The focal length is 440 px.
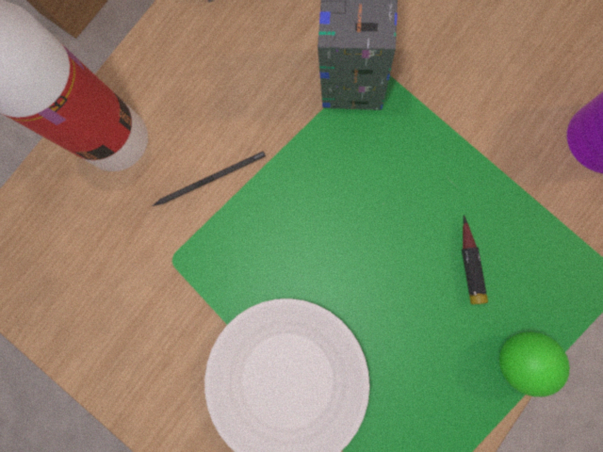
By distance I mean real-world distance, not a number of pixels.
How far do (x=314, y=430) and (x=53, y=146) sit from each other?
0.426 m

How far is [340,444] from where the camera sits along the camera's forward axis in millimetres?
414

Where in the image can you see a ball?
[534,363]

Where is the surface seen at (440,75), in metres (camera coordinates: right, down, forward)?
(0.154, -0.166, 0.488)

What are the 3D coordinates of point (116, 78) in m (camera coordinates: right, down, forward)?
(-0.218, -0.174, 0.520)

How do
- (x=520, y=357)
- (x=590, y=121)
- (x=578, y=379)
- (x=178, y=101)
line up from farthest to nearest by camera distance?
(x=578, y=379)
(x=178, y=101)
(x=590, y=121)
(x=520, y=357)

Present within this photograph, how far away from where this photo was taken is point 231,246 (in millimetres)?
472

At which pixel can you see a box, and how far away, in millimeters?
(356, 52), 375 millimeters

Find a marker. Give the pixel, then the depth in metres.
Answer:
(473, 266), 0.432 metres

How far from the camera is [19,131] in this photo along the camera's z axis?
1492 mm

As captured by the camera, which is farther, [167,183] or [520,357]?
[167,183]

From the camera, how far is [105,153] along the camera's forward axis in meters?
0.452

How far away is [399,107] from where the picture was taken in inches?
19.00

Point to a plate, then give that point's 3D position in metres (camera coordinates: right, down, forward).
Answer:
[286, 379], at (-0.015, 0.154, 0.440)

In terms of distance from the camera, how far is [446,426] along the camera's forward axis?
42.5 cm

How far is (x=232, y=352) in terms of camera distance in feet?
1.449

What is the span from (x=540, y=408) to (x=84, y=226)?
4.129 ft

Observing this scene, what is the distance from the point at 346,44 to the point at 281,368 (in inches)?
12.18

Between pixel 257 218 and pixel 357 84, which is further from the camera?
pixel 257 218

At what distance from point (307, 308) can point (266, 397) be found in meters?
0.098

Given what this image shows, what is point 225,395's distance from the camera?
1.426ft
